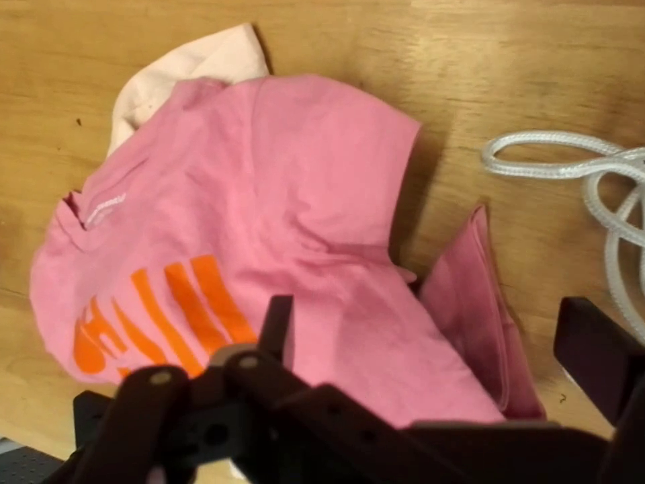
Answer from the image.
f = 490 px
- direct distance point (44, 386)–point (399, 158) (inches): 15
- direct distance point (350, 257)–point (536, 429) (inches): 5
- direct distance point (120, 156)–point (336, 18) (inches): 6
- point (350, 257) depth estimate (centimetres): 22
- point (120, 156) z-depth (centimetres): 28
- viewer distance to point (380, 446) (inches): 3
